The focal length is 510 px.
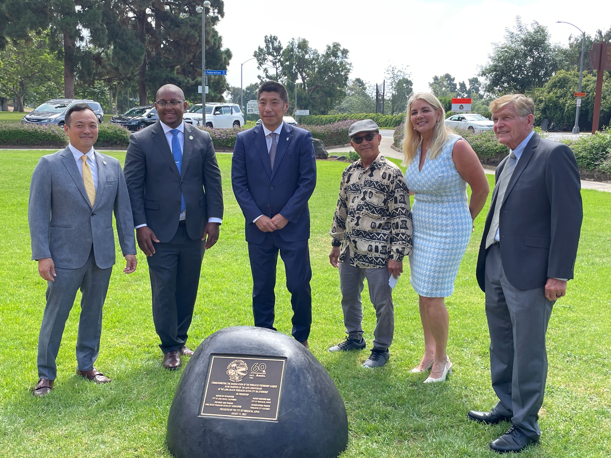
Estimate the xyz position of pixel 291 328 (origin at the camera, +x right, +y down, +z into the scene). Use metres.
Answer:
(-0.14, 1.02, 5.29)

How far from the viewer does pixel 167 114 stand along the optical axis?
4.27m

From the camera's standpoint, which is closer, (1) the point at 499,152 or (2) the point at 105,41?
(1) the point at 499,152

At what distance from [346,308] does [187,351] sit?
4.93 ft

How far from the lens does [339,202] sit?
14.8 feet

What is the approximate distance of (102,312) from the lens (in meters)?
4.28

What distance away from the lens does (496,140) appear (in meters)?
19.6

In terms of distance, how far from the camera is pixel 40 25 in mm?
31500

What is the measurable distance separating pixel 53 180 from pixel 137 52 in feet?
111

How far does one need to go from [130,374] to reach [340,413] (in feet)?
6.54

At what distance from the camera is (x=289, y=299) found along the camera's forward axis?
626 centimetres

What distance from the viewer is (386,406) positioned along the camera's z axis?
373 centimetres

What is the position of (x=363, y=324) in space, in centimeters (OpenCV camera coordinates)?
(61, 102, 543)

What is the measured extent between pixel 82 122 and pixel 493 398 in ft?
12.2

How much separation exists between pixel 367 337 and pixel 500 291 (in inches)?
78.6

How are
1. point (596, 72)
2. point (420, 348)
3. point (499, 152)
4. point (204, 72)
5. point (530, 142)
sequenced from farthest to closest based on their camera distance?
1. point (596, 72)
2. point (204, 72)
3. point (499, 152)
4. point (420, 348)
5. point (530, 142)

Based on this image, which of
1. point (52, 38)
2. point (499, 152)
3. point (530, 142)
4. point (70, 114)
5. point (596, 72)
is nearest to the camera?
point (530, 142)

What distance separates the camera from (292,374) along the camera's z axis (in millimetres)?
2988

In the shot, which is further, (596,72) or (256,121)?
(596,72)

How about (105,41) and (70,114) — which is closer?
(70,114)

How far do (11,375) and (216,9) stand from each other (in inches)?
1654

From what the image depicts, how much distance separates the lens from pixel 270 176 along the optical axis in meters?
4.41

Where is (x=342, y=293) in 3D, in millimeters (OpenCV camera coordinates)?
(331, 581, 4609)
